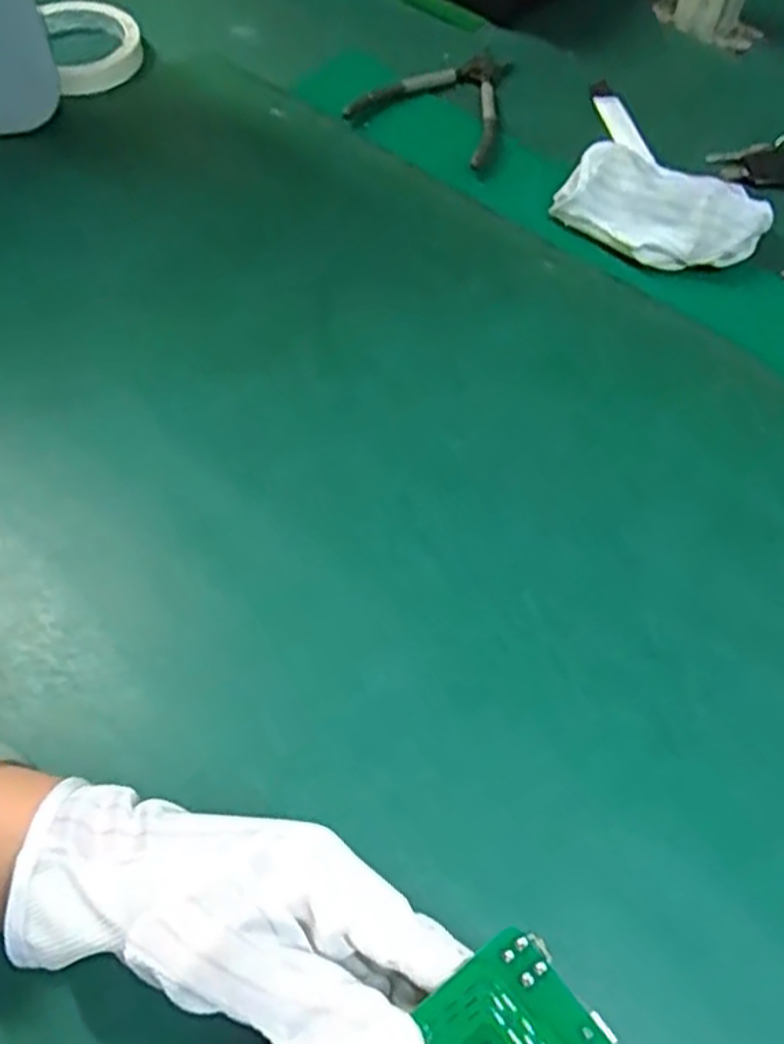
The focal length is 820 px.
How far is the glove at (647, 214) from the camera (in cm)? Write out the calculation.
Edge pixels: (563, 183), (754, 252)
Physical span across the line of sight ~ 13.0 cm
Span in pixels = sqrt((754 - 563)**2 + (252 - 183)**2) = 203 px
Distance from the camera = focal length * physical span / span in pixels = 820 * 13.0 / 203 = 52.5 cm
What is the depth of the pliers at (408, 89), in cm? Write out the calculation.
Edge pixels: (349, 103), (492, 157)
Physical span across the line of sight ~ 11.2 cm
Span in pixels = sqrt((492 - 349)**2 + (157 - 103)**2) = 153 px
Distance from the camera = focal length * physical span / span in pixels = 820 * 11.2 / 153 = 60.0 cm
